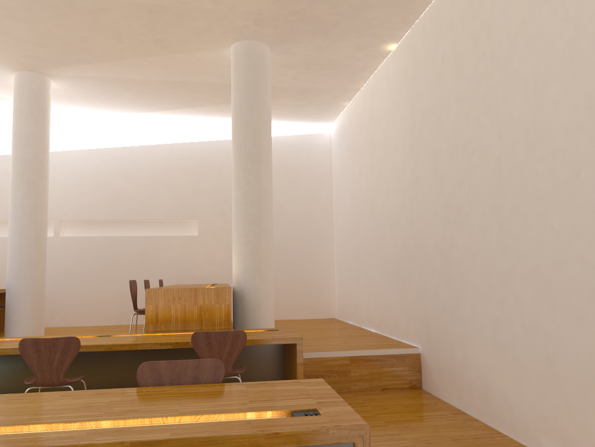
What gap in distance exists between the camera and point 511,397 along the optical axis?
3.35 metres

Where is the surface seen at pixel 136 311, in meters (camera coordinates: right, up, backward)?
(-1.57, -0.85, -5.00)

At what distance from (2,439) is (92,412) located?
332 mm

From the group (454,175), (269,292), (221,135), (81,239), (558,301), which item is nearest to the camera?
(558,301)

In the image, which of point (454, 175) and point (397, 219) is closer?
point (454, 175)

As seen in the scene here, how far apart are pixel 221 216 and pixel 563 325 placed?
6208 mm

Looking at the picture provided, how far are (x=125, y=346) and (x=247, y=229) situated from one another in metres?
1.83

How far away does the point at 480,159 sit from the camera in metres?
3.73

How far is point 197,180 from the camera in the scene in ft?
27.5

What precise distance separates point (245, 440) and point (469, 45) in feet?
11.2

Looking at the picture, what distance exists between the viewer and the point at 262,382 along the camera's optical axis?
2279 mm

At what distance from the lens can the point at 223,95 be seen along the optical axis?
23.4 feet

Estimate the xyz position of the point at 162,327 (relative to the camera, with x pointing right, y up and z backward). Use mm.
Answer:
(-1192, -924, -4566)

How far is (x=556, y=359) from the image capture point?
290 centimetres

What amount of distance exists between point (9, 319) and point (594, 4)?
636 centimetres

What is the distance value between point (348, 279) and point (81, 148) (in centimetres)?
474

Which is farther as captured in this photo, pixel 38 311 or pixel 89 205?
pixel 89 205

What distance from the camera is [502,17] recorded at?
3.44 meters

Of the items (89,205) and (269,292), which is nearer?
(269,292)

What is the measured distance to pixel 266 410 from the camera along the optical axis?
1.80 m

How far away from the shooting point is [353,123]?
7.30 metres

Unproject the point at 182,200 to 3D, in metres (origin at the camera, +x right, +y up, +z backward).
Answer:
(-1.85, 0.37, -8.32)

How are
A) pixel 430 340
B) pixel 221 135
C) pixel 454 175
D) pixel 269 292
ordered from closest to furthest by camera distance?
1. pixel 454 175
2. pixel 430 340
3. pixel 269 292
4. pixel 221 135
